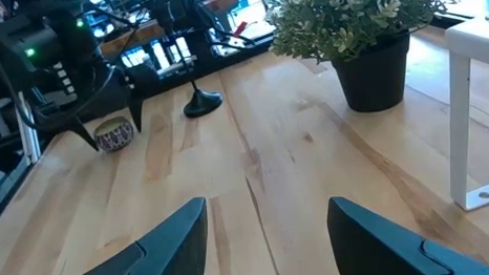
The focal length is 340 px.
In the real world, how wide is the small round patterned bowl near (114, 132)? No need to be exact.
59 millimetres
From this vantage point, how far off is the small round patterned bowl near (114, 132)? No need to be exact.
536 millimetres
